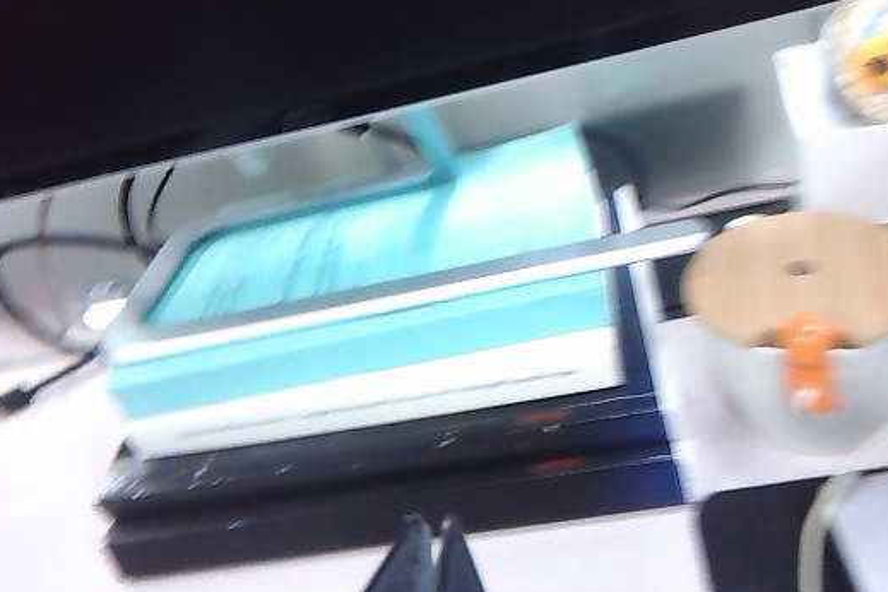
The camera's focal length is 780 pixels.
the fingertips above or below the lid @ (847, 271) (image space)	below
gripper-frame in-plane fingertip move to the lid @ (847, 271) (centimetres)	15.7 right, 12.1 down
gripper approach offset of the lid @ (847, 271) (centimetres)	23.4
